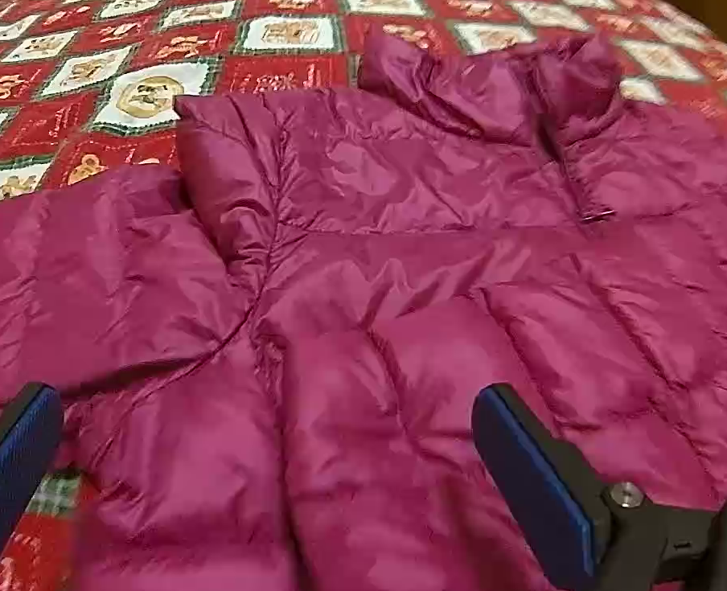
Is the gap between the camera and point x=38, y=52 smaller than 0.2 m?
No.
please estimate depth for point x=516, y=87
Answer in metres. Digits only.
0.265
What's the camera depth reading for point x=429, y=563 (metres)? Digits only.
0.129
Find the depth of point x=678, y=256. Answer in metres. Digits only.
0.214
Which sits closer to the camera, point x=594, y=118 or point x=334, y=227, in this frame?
point x=334, y=227
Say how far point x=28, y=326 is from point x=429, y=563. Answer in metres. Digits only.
0.171
